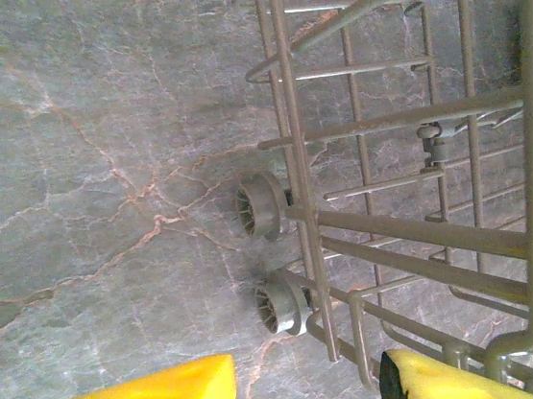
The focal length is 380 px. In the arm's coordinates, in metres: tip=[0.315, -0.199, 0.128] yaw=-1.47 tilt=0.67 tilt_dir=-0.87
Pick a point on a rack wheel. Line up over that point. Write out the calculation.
Rack wheel: pixel (282, 302)
Where the gripper would land: (184, 282)
Gap right in the picture: about 0.037 m
Gap up in the picture: about -0.008 m
Picture right, in the arm's axes = (cos(yaw), sin(yaw)) = (cos(-1.47), sin(-1.47)) = (0.101, -0.995)
Picture up, in the arm's axes = (-sin(yaw), cos(yaw)) = (0.995, 0.101)
Move = gap right * picture right + gap up * picture up = 0.037 * (0.101, -0.995) + (-0.008) * (0.995, 0.101) = (-0.004, -0.038) m
Target = tip + move = (0.315, -0.199) + (-0.004, -0.038) = (0.311, -0.237) m
Distance to move = sqrt((-0.004)^2 + (-0.038)^2) = 0.038 m
Lined up before moving (within 0.02 m)? 0.038 >= 0.02, so no
